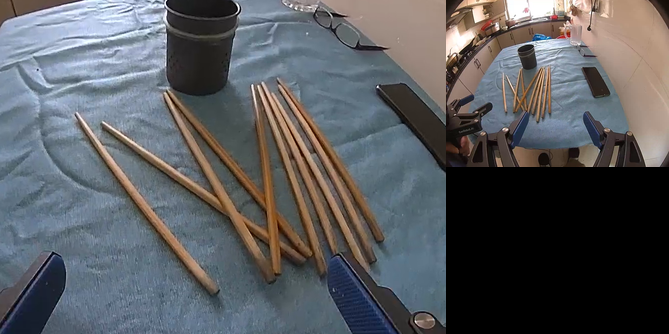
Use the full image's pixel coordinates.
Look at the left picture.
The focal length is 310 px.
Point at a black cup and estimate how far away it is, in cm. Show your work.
Position in the image: (203, 46)
Endpoints: (166, 40), (233, 47)
Apparent size = sqrt((233 - 166)**2 + (47 - 40)**2) = 67 px
True size ~ 7.1 cm
Depth = focal length * true size / apparent size = 310 * 7.1 / 67 = 32.9 cm
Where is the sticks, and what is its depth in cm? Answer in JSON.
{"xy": [265, 177], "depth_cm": 26.8}
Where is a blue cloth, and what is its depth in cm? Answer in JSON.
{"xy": [80, 332], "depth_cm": 18.3}
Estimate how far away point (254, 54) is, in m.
0.42
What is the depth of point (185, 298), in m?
0.21
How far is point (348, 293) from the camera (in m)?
0.09
